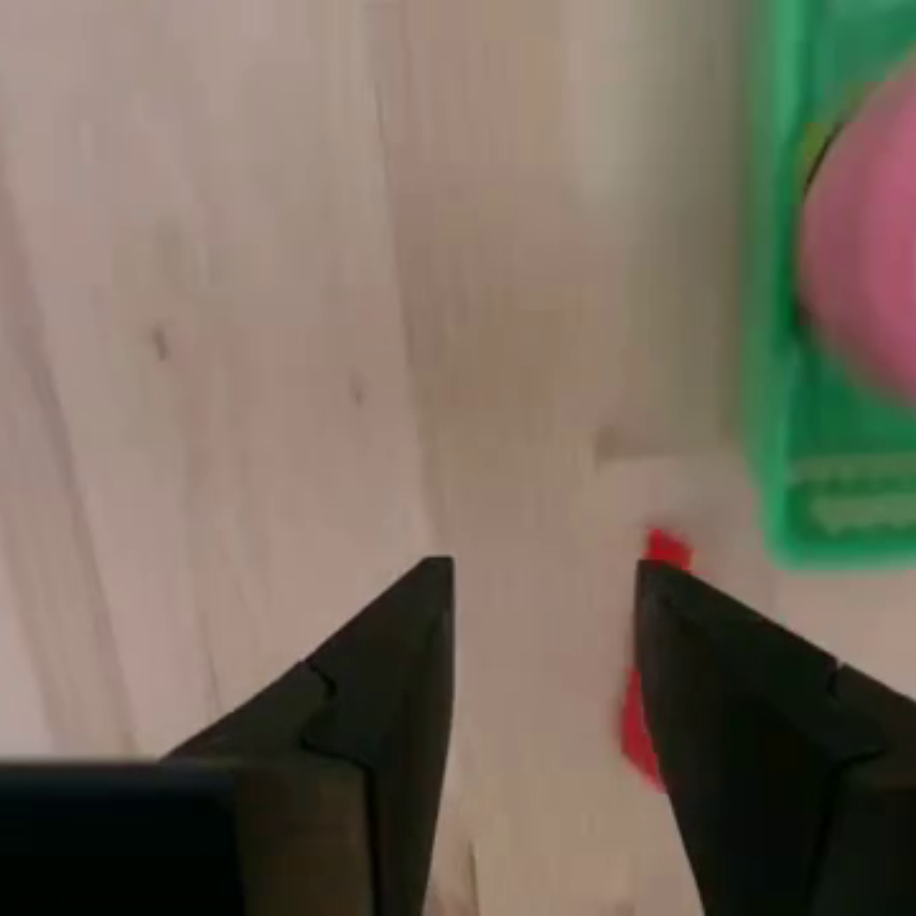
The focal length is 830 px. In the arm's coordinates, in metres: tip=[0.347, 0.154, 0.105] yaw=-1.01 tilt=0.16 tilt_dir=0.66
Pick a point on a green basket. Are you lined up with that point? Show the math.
Green basket: at (889, 492)
Going straight down, the gripper lands at: (523, 442)
Offset right in the image ~ 0.092 m
Offset up in the image ~ -0.009 m
Image right, in the arm's axes = (cos(yaw), sin(yaw)) = (cos(-1.01), sin(-1.01)) = (0.532, -0.847)
Image up, in the arm's axes = (-sin(yaw), cos(yaw)) = (0.847, 0.532)
Move = offset right * image right + offset up * image up = 0.092 * (0.532, -0.847) + (-0.009) * (0.847, 0.532) = (0.041, -0.083) m
Target = tip + move = (0.347, 0.154) + (0.041, -0.083) = (0.388, 0.071) m
Length of the move = sqrt(0.041**2 + (-0.083)**2) = 0.093 m
Lined up (within 0.02 m)? 0.093 >= 0.02, so no
